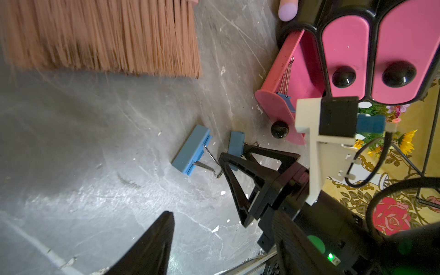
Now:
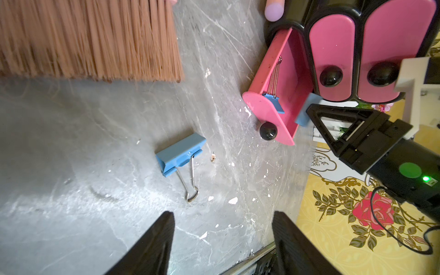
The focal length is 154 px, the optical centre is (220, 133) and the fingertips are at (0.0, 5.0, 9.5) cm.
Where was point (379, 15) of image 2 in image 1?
[395, 16]
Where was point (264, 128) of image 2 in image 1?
[275, 127]
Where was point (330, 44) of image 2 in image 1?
[344, 45]
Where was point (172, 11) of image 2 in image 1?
[193, 12]
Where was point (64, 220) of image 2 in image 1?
[95, 201]
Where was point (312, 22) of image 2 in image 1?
[325, 23]
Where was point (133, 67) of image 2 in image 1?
[158, 62]
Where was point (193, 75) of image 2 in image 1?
[209, 72]
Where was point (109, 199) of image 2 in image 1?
[133, 186]
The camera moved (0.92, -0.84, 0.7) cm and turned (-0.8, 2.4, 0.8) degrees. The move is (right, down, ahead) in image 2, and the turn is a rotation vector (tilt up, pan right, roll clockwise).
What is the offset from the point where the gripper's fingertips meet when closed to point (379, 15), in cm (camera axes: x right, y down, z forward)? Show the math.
Same point in image 1: (395, 16)
Lens distortion: small
Corrected for the turn = (395, 16) rotated by (0.8, -2.4, -0.8) degrees = (381, 16)
Disparity in x = 381 − 379 = 2 px, too small to triangulate
Depth ≈ 16.3 cm
Right of the camera ≈ 17.0 cm
Down from the camera ≈ -11.8 cm
Offset = (right, down, depth) − fingertips = (17.0, -11.8, 16.3) − (0.0, 5.0, 9.5) = (17.0, -16.8, 6.8) cm
If I closed now, would that point be between the fingertips? no
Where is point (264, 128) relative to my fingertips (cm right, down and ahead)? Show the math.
Same point in image 1: (275, 127)
Lens distortion: small
Corrected for the turn = (275, 127) rotated by (0.8, -2.4, -0.8) degrees = (268, 124)
Disparity in x = 268 − 264 = 4 px, too small to triangulate
Depth ≈ 26.3 cm
Right of the camera ≈ 7.5 cm
Down from the camera ≈ -0.7 cm
Offset = (right, down, depth) − fingertips = (7.5, -0.7, 26.3) − (0.0, 5.0, 9.5) = (7.5, -5.7, 16.8) cm
If I closed now, would that point be between the fingertips? no
